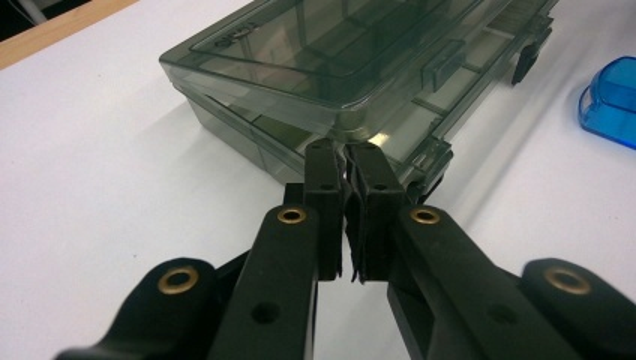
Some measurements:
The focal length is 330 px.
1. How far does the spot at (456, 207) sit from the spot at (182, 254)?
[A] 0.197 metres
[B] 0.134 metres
[B]
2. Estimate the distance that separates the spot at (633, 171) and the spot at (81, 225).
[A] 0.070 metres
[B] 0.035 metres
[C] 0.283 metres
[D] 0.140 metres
[C]
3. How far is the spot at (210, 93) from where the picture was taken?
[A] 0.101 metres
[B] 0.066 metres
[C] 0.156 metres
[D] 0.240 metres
[C]
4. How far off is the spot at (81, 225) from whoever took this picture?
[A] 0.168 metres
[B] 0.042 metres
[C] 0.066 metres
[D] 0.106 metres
[A]
